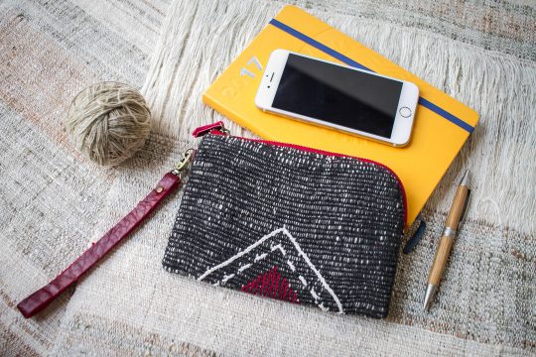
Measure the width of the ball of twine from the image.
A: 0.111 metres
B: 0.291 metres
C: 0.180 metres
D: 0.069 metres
D: 0.069 metres
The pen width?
0.010 metres
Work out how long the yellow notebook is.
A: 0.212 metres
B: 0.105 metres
A: 0.212 metres
